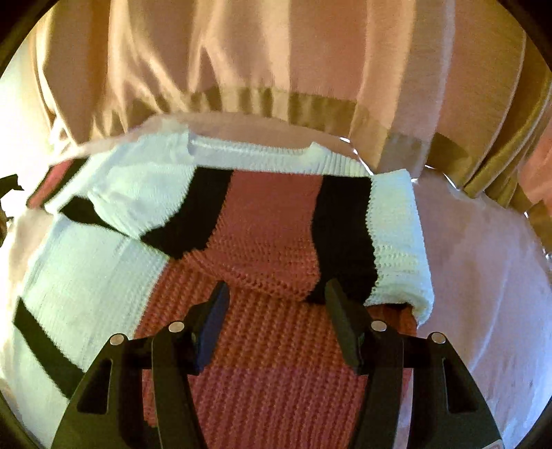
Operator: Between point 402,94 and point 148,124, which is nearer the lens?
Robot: Point 402,94.
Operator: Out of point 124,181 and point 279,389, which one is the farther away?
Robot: Point 124,181.
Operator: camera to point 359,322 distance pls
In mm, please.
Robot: 79mm.
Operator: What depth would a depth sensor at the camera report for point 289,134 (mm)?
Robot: 325mm.
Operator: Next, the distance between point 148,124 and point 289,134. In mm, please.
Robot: 300mm.
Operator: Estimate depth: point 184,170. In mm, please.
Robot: 250mm.
